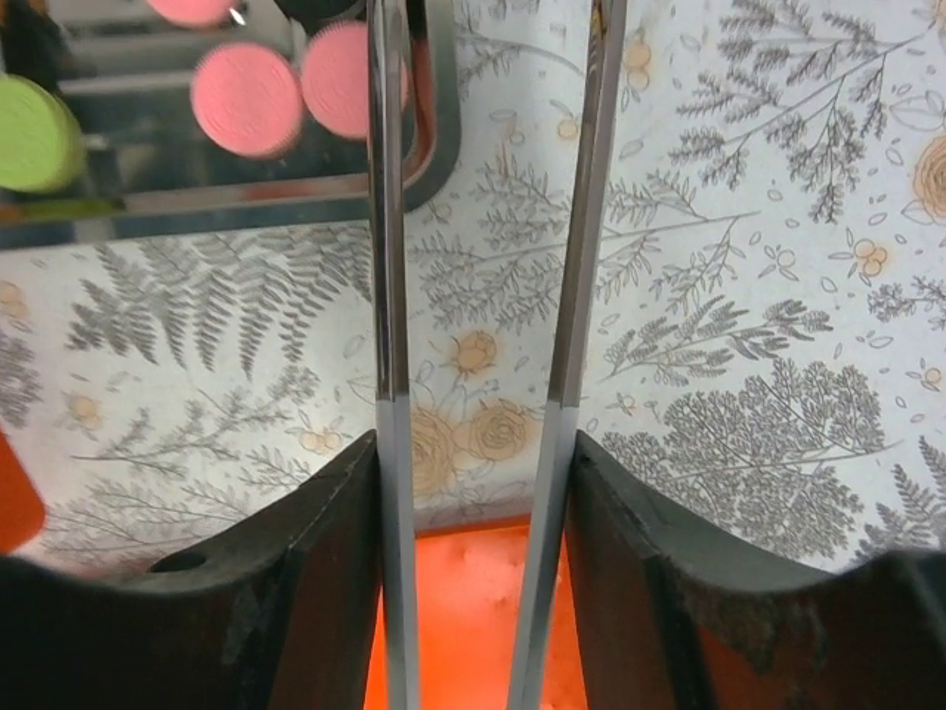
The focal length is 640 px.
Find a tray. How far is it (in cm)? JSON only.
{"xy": [161, 185], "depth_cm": 27.9}
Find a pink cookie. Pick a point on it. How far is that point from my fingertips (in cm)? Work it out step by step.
Where the fingertips would meet: at (475, 441), depth ≈ 14.9 cm
Pink cookie: at (244, 88), depth ≈ 26.6 cm
Ahead = object depth - fingertip depth = 26.6 - 14.9 = 11.7 cm
Right of the fingertips ≈ -9.7 cm
Down from the fingertips ≈ -13.3 cm
Total distance = sqrt(ahead^2 + right^2 + down^2) = sqrt(11.7^2 + (-9.7)^2 + (-13.3)^2) = 20.2 cm
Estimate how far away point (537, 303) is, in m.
0.293
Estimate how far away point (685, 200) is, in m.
0.287
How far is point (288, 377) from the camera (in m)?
0.295
